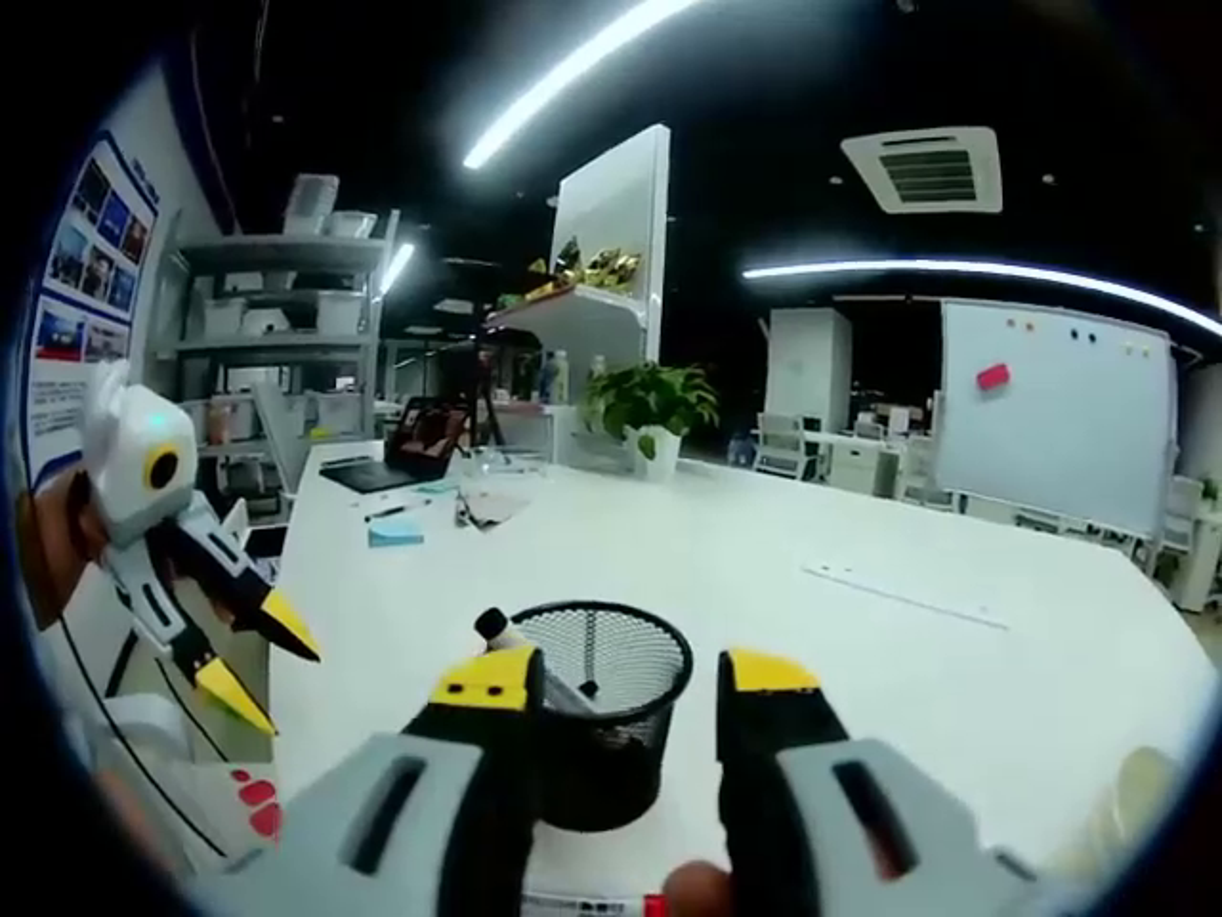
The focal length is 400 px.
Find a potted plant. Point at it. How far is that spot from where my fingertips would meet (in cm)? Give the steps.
Where the fingertips would meet: pixel (662, 623), depth ≈ 12.8 cm
Potted plant: pixel (646, 402), depth ≈ 97.5 cm
Forward = object depth - fingertip depth = 97.5 - 12.8 = 84.7 cm
Right of the fingertips ≈ 3.1 cm
Down from the fingertips ≈ -19.4 cm
Distance = √(forward² + right² + down²) = √(84.7² + 3.1² + (-19.4)²) = 86.9 cm
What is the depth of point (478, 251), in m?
3.90
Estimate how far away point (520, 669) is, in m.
0.09
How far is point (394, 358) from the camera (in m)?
6.26
